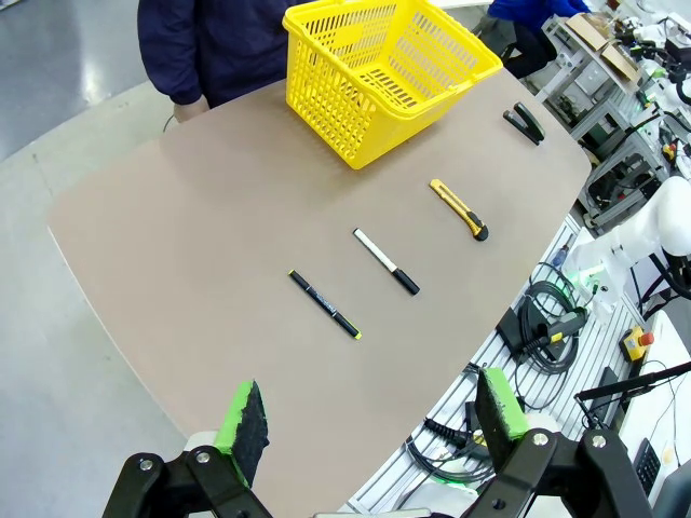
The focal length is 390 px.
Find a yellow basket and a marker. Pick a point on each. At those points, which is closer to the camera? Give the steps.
Yellow basket: pixel (380, 67), depth ≈ 78.3 cm
Marker: pixel (396, 272), depth ≈ 59.5 cm
Depths: 59.5 < 78.3
Closer: marker
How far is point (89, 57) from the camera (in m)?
1.615
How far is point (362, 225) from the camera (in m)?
0.617
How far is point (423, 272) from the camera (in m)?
0.621
